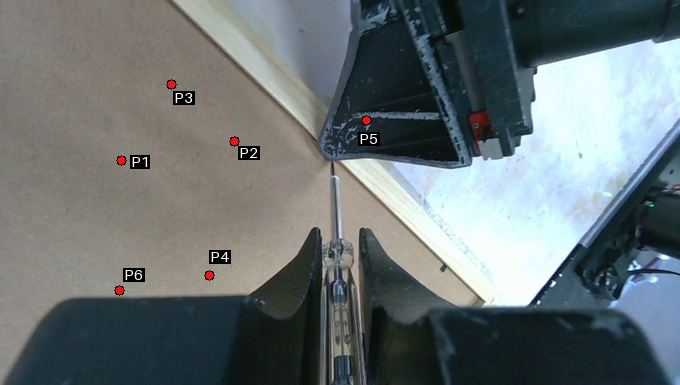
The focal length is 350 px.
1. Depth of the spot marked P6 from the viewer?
Approximately 0.168 m.
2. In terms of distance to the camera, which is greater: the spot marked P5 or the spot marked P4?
The spot marked P4.
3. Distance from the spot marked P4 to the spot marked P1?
Approximately 0.072 m.
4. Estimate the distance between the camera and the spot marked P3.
Approximately 0.158 m.
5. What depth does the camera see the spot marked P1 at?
Approximately 0.157 m.
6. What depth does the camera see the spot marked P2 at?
Approximately 0.178 m.
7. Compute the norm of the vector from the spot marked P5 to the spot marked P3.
Approximately 0.092 m.
